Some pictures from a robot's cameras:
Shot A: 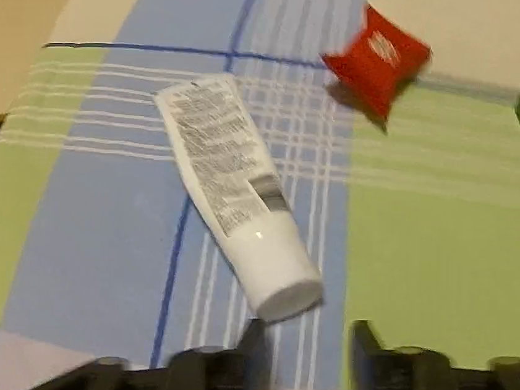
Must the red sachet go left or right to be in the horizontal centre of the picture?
left
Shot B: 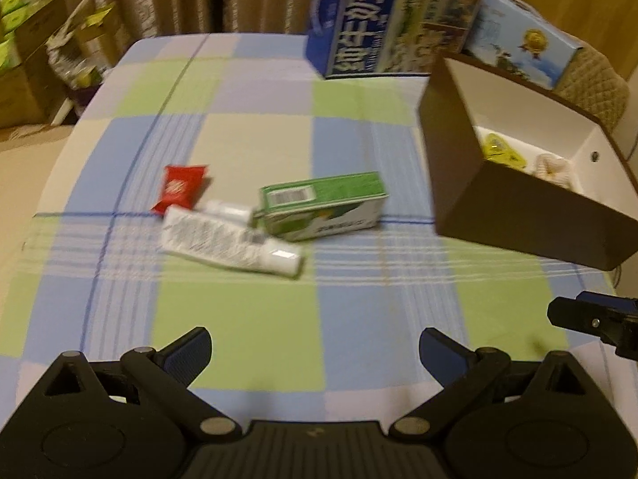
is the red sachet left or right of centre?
left
